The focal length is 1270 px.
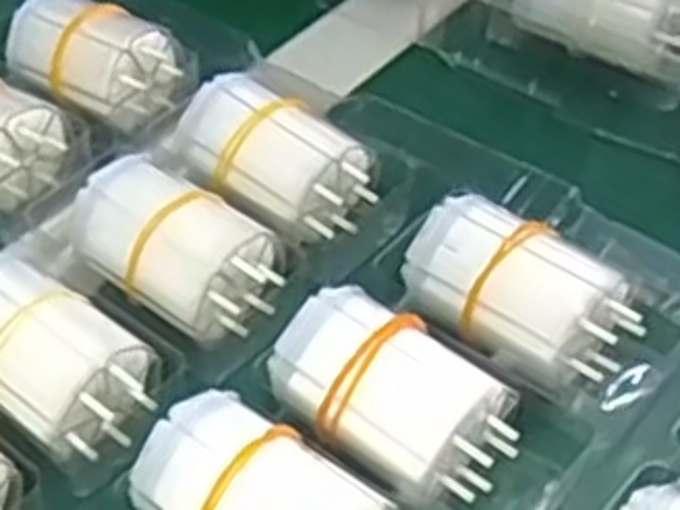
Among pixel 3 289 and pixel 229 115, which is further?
pixel 229 115

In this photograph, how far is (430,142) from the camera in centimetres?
41.5

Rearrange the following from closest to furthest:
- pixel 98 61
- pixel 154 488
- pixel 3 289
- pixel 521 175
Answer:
pixel 154 488 → pixel 3 289 → pixel 521 175 → pixel 98 61

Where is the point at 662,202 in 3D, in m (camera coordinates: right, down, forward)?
(0.110, -0.018, 0.445)

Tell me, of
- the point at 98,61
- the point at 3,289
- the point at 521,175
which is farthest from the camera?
the point at 98,61

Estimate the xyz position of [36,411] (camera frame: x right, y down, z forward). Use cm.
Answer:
(-8.1, 4.2, 33.5)

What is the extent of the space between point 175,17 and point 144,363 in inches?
6.68

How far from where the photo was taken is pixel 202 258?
0.361m

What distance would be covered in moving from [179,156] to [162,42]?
0.051m

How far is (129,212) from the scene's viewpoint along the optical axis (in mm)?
379

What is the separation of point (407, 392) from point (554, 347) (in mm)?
46

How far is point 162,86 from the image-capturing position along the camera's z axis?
446 millimetres

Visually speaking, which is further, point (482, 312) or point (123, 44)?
point (123, 44)

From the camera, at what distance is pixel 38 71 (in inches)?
17.69

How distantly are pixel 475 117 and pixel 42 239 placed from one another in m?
0.173

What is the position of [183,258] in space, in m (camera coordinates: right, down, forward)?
(-0.045, 0.001, 0.362)

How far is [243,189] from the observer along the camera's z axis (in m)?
0.399

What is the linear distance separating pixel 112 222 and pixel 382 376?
10.0cm

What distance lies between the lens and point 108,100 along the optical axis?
1.434 ft

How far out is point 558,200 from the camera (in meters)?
0.388

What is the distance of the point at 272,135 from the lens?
397 mm

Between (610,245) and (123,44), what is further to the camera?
(123,44)
